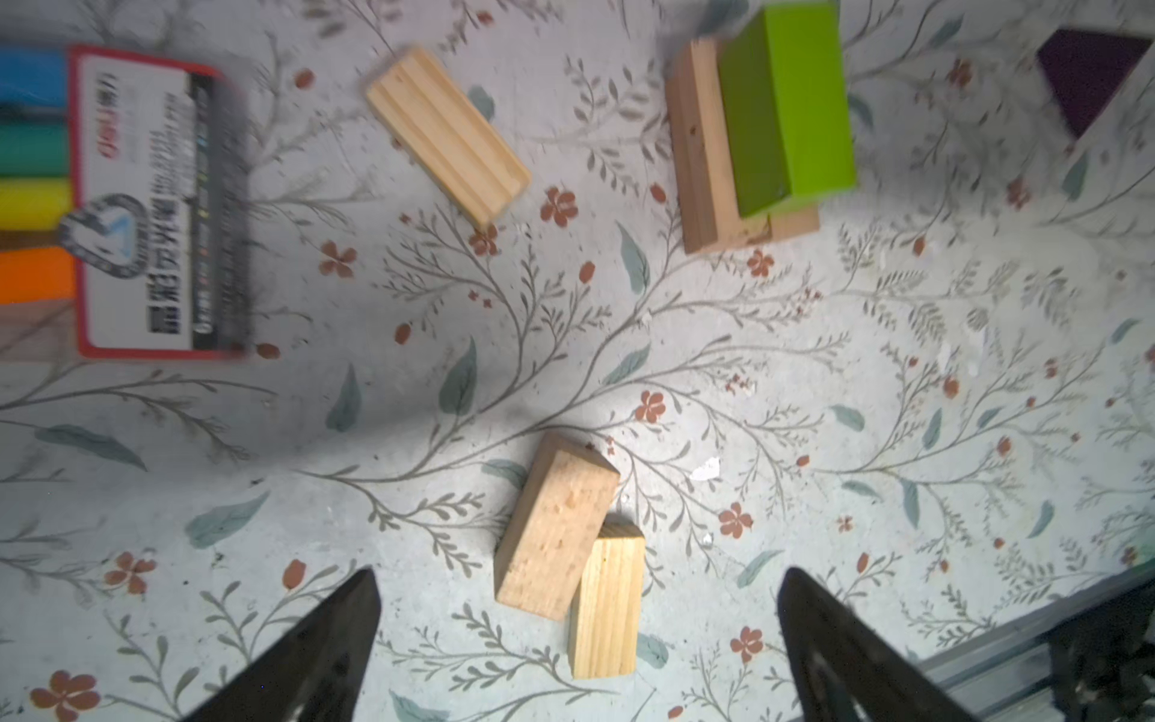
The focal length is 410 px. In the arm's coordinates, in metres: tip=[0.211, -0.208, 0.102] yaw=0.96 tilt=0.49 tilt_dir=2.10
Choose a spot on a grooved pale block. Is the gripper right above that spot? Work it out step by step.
Grooved pale block: at (607, 603)
Spot straight below the gripper: (538, 499)
Offset right in the picture ~ 0.033 m
Offset up in the picture ~ -0.052 m
Picture right, in the arm's axes = (cos(yaw), sin(yaw)) = (cos(0.96), sin(0.96)) = (0.574, 0.819)
Picture up, in the arm's axes = (-sin(yaw), cos(yaw)) = (-0.819, 0.574)
Move = offset right * picture right + offset up * picture up = 0.033 * (0.574, 0.819) + (-0.052) * (-0.819, 0.574) = (0.062, -0.003) m
New position = tip + move = (0.211, -0.208) + (0.062, -0.003) = (0.273, -0.211) m
Length of the move = sqrt(0.062**2 + (-0.003)**2) = 0.062 m
Lined up (within 0.02 m)? 0.062 >= 0.02, so no
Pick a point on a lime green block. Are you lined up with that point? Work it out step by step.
Lime green block: at (779, 66)
Spot straight below the gripper: (538, 499)
Offset right in the picture ~ 0.079 m
Offset up in the picture ~ 0.143 m
Picture right, in the arm's axes = (cos(yaw), sin(yaw)) = (cos(0.96), sin(0.96)) = (0.574, 0.819)
Picture up, in the arm's axes = (-sin(yaw), cos(yaw)) = (-0.819, 0.574)
Move = offset right * picture right + offset up * picture up = 0.079 * (0.574, 0.819) + 0.143 * (-0.819, 0.574) = (-0.072, 0.147) m
New position = tip + move = (0.211, -0.208) + (-0.072, 0.147) = (0.139, -0.061) m
Length of the move = sqrt((-0.072)**2 + 0.147**2) = 0.164 m
Lined up (within 0.02 m)? 0.164 >= 0.02, so no
